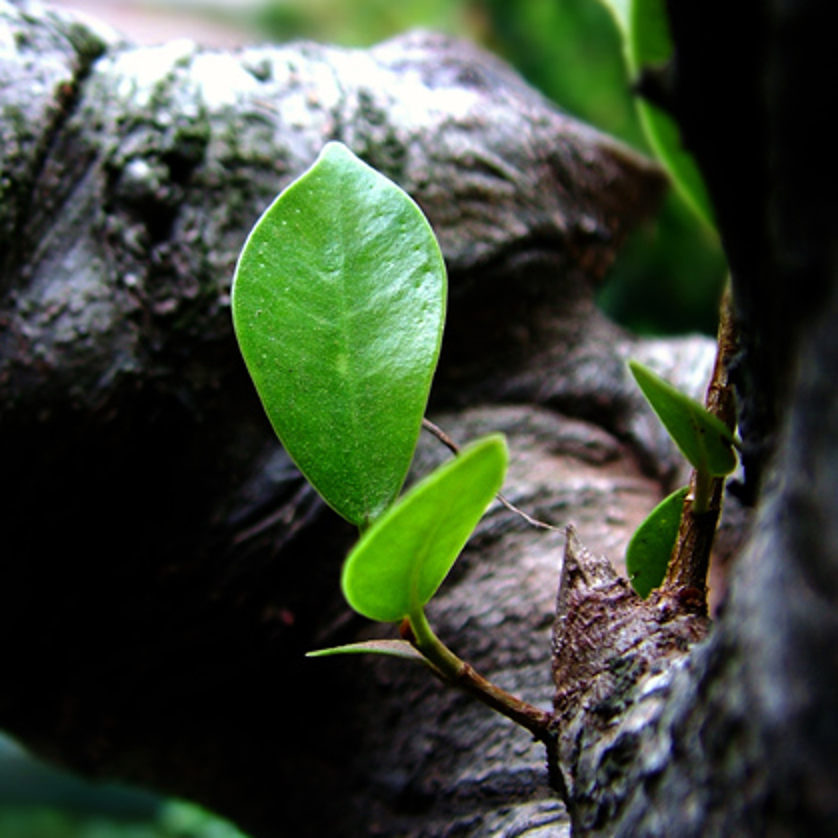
How far should the jaws open to grab the thin stem at (707, 485)? Use cm.
Answer:
0.4 cm
